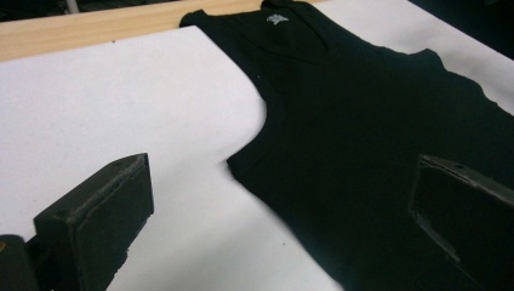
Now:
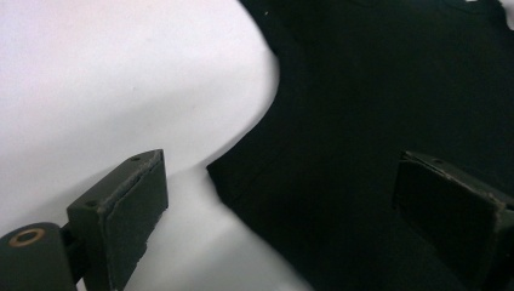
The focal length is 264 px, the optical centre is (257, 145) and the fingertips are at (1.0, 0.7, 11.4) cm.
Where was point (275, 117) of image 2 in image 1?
[263, 136]
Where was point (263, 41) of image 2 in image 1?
[257, 93]
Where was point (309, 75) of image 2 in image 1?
[285, 112]
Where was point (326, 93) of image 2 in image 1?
[295, 122]
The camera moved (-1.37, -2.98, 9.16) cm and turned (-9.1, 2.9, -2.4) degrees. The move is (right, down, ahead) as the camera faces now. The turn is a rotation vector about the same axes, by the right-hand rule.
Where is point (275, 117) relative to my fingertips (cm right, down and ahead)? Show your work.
Match in image 1: (263, 136)
Lens distortion: small
With the camera's turn undone = (263, 136) rotated by (9.1, -2.9, 2.4) degrees = (251, 93)
Parallax in x = 251 - 275 = -24 px
Pixels from centre = 251 - 257 = -6 px
Depth = (focal length · move right - pixels from centre · move ahead) / parallax = (264 · (-1.37) - (-6) · 9.16) / (-24) = (-361.68 - (-54.96)) / (-24) = -306.72 / (-24) = 12.8 cm
Right of the camera = (x - centre x) · depth / focal length = (275 - 257) · 12.8 / 264 = 0.9 cm
Down from the camera = (y - centre y) · depth / focal length = (117 - 145) · 12.8 / 264 = -1.4 cm
Offset = (right, down, depth) - fingertips = (0.9, -1.4, 12.8) - (1.0, 0.7, 11.4) = (-0.1, -2.1, 1.4) cm
Would closing now pinch that exact spot? no
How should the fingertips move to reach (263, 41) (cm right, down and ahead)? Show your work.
Match in image 1: (257, 93)
Lens distortion: small
With the camera's turn undone = (257, 93) rotated by (9.1, -2.9, 2.4) degrees = (246, 47)
Parallax in x = 246 - 263 = -17 px
Pixels from centre = 246 - 257 = -11 px
Depth = (focal length · move right - pixels from centre · move ahead) / parallax = (264 · (-1.37) - (-11) · 9.16) / (-17) = (-361.68 - (-100.76)) / (-17) = -260.92 / (-17) = 15.3 cm
Right of the camera = (x - centre x) · depth / focal length = (263 - 257) · 15.3 / 264 = 0.3 cm
Down from the camera = (y - centre y) · depth / focal length = (41 - 145) · 15.3 / 264 = -6.0 cm
Offset = (right, down, depth) - fingertips = (0.3, -6.0, 15.3) - (1.0, 0.7, 11.4) = (-0.7, -6.7, 3.9) cm
Would closing now pinch that exact spot? no
